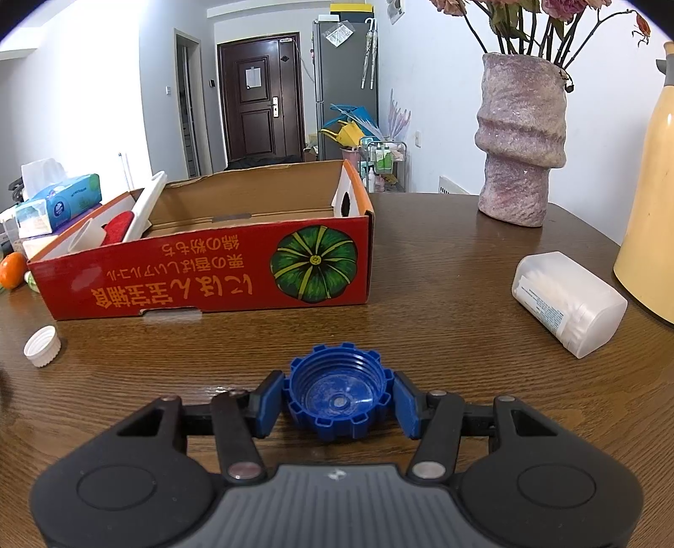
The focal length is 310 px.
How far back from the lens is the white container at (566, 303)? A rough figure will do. 0.17 meters
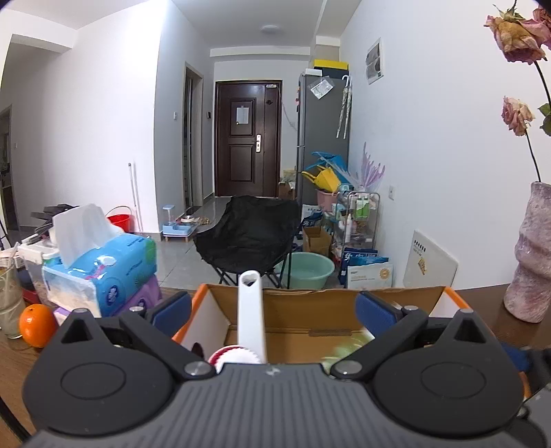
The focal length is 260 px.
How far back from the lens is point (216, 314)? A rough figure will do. 0.30 meters
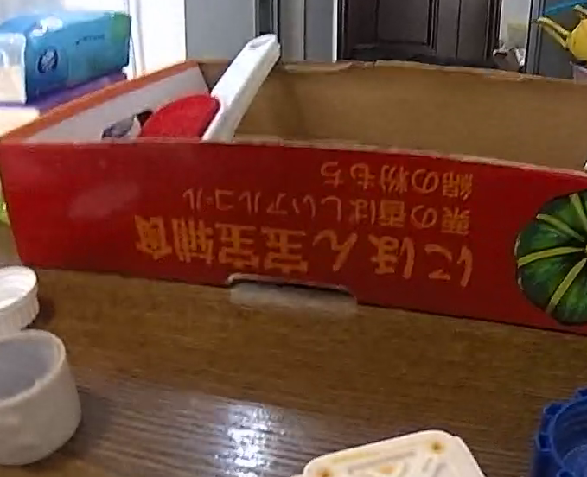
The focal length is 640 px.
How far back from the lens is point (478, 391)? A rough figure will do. 0.21 meters
